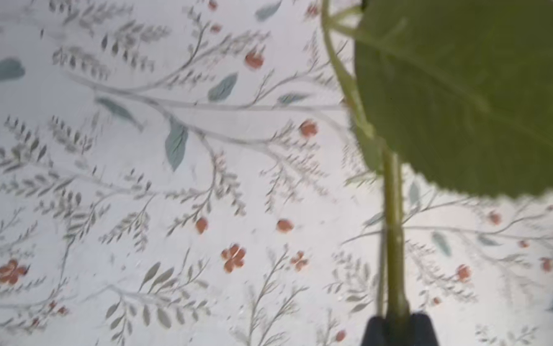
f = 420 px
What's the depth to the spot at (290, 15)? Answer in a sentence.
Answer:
The depth is 15.0 inches.
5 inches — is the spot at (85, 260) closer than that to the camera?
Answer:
no
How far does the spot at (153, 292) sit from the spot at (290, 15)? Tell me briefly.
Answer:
About 9.1 inches, straight-line.
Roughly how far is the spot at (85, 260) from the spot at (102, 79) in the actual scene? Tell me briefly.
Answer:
~4.9 inches
